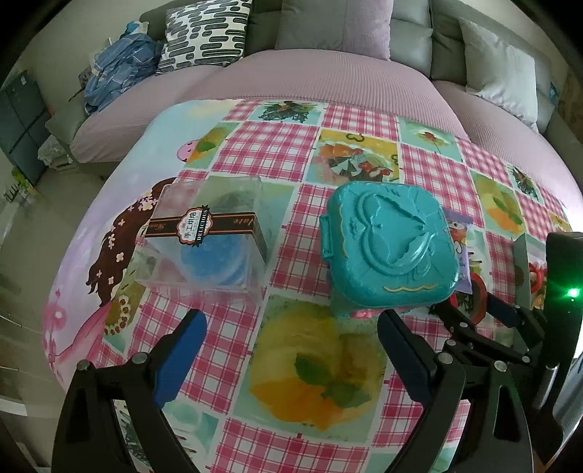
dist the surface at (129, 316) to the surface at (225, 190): 6.7 in
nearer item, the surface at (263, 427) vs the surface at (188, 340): the surface at (188, 340)
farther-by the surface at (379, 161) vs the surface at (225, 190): 3.6 in
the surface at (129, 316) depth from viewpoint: 7.4 in
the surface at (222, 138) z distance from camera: 11.7 in
